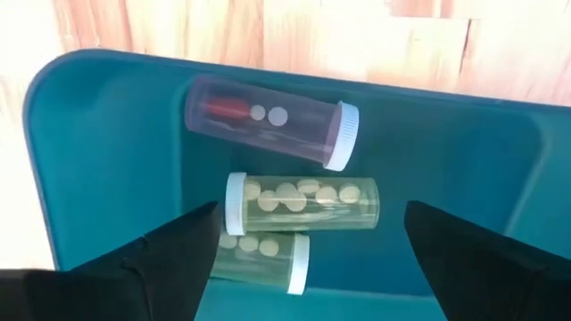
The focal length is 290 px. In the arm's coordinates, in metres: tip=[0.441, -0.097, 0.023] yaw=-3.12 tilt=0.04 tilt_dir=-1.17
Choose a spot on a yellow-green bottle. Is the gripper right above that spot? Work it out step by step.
Yellow-green bottle: at (303, 204)
Spot straight below the gripper: (312, 197)
Error right in the image ≈ -0.003 m
Error up in the image ≈ -0.003 m
Image right, in the arm's axes = (cos(yaw), sin(yaw)) = (cos(-3.12), sin(-3.12)) = (-1.000, -0.022)
Image up, in the arm's axes = (-sin(yaw), cos(yaw)) = (0.022, -1.000)
Move = error right × image right + error up × image up = -0.003 × (-1.000, -0.022) + (-0.003) × (0.022, -1.000) = (0.003, 0.003) m
Target = tip + move = (0.441, -0.097) + (0.003, 0.003) = (0.444, -0.094) m
Length of the move = √(0.003² + 0.003²) = 0.004 m
Lined up (within 0.02 m)? 0.004 < 0.02, so yes
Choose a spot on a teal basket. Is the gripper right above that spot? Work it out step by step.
Teal basket: at (98, 142)
Spot straight below the gripper: (312, 197)
Error right in the image ≈ -0.063 m
Error up in the image ≈ 0.031 m
Image right, in the arm's axes = (cos(yaw), sin(yaw)) = (cos(-3.12), sin(-3.12)) = (-1.000, -0.022)
Image up, in the arm's axes = (-sin(yaw), cos(yaw)) = (0.022, -1.000)
Move = error right × image right + error up × image up = -0.063 × (-1.000, -0.022) + 0.031 × (0.022, -1.000) = (0.064, -0.030) m
Target = tip + move = (0.441, -0.097) + (0.064, -0.030) = (0.505, -0.127) m
Length of the move = √(0.064² + (-0.030)²) = 0.071 m
Lined up (within 0.02 m)? 0.071 ≥ 0.02, so no
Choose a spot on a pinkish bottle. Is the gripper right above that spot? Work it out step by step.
Pinkish bottle: at (267, 120)
Spot straight below the gripper: (312, 197)
Error right in the image ≈ -0.018 m
Error up in the image ≈ 0.031 m
Image right, in the arm's axes = (cos(yaw), sin(yaw)) = (cos(-3.12), sin(-3.12)) = (-1.000, -0.022)
Image up, in the arm's axes = (-sin(yaw), cos(yaw)) = (0.022, -1.000)
Move = error right × image right + error up × image up = -0.018 × (-1.000, -0.022) + 0.031 × (0.022, -1.000) = (0.019, -0.031) m
Target = tip + move = (0.441, -0.097) + (0.019, -0.031) = (0.460, -0.128) m
Length of the move = √(0.019² + (-0.031)²) = 0.036 m
Lined up (within 0.02 m)? 0.036 ≥ 0.02, so no
